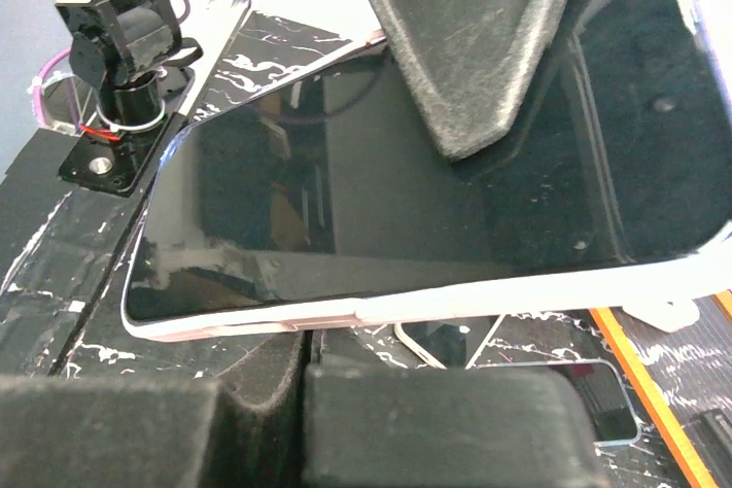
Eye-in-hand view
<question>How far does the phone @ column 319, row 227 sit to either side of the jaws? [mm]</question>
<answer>right: 3</answer>
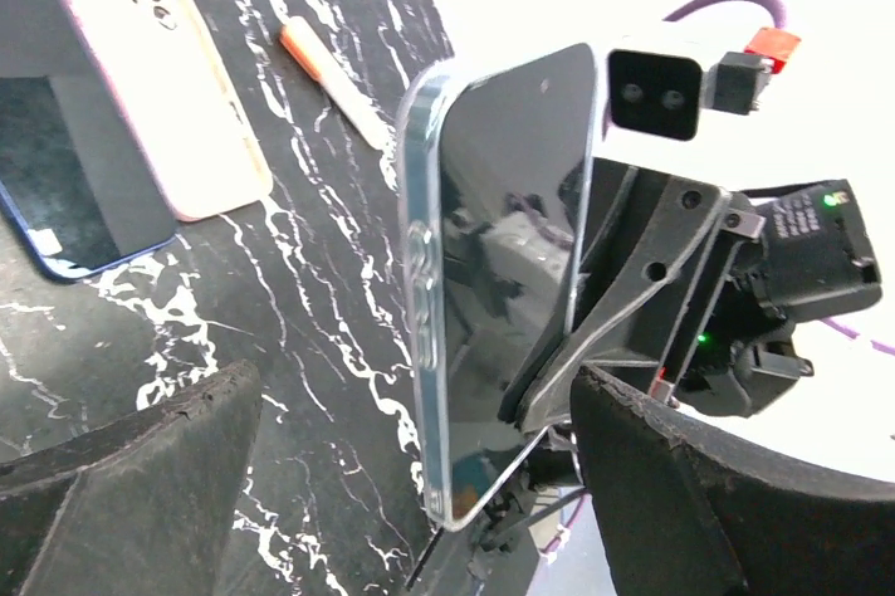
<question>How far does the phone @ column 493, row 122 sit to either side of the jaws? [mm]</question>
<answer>right: 18</answer>
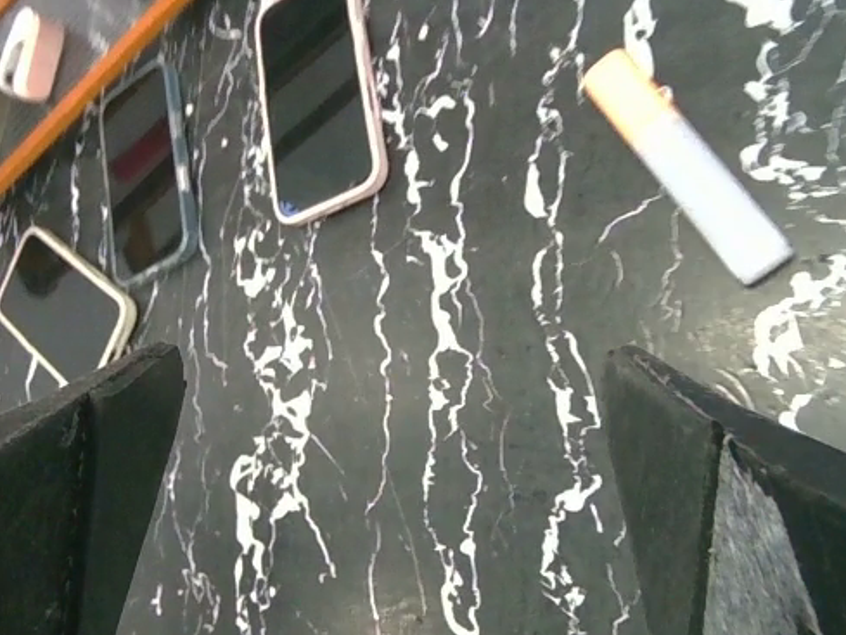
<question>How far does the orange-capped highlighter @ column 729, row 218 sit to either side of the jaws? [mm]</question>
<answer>right: 129</answer>
